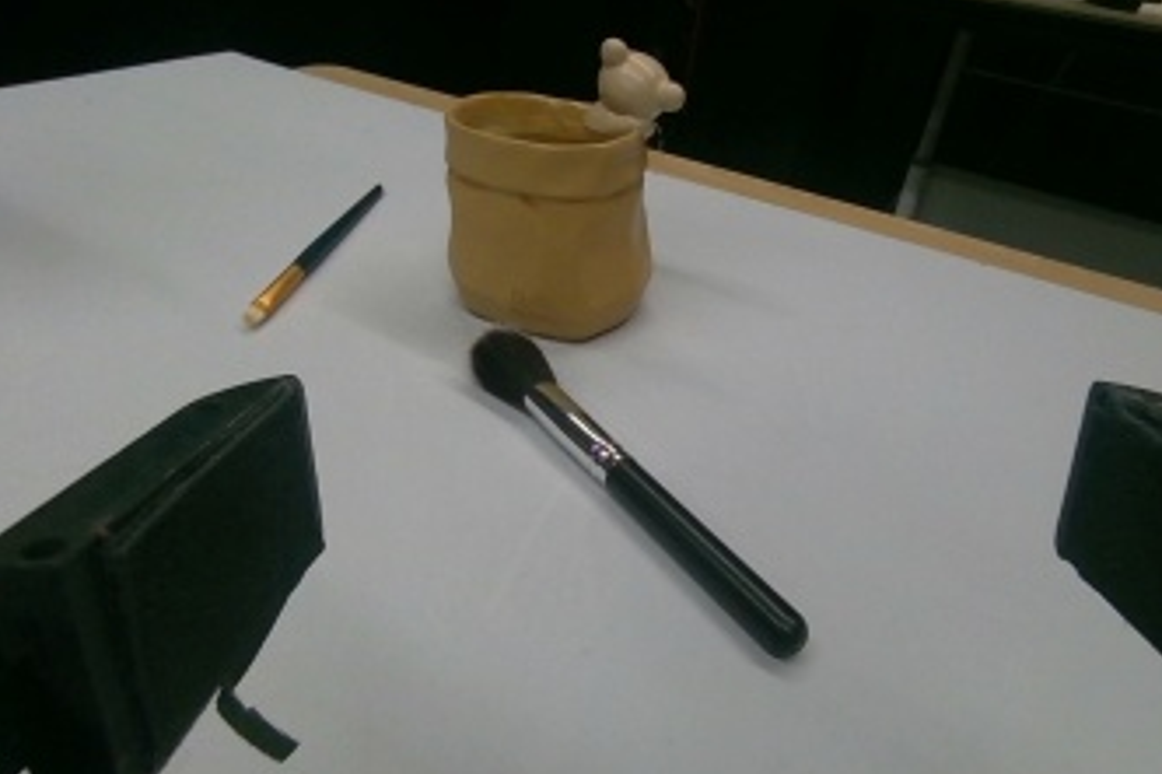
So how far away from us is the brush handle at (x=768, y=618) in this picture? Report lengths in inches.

Approximately 7.3 inches.

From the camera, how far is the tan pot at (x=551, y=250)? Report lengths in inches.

Approximately 11.1 inches.

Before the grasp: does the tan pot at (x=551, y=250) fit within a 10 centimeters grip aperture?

Yes.

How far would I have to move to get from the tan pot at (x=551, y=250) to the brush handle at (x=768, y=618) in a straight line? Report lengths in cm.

Approximately 15.6 centimeters.

